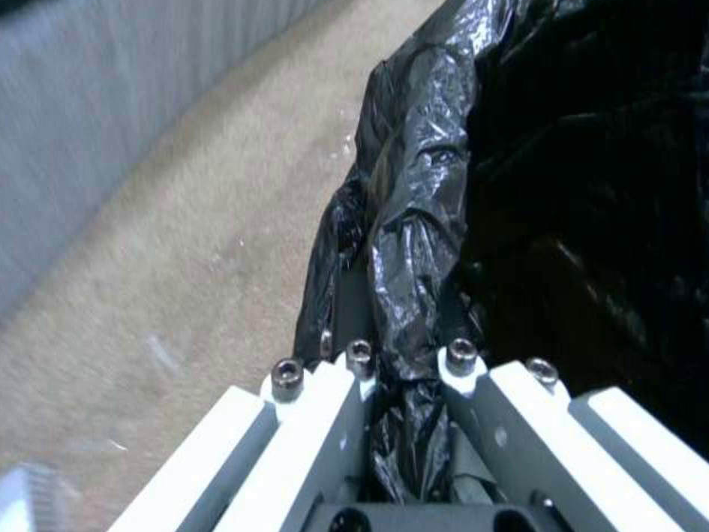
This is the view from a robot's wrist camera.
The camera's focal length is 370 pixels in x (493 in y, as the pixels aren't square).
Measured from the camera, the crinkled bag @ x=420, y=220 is 4.3 in away.
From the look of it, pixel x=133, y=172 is 17.7 in from the camera.
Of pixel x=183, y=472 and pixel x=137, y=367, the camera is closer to pixel x=183, y=472.
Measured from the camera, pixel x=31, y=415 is 13.4 in away.
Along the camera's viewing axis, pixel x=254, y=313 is 16.9 in out.
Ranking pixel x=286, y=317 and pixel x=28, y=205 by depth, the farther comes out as pixel x=286, y=317.
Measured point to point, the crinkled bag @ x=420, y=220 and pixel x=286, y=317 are 13.8 in apart.
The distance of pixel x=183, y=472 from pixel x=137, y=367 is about 14.6 in.
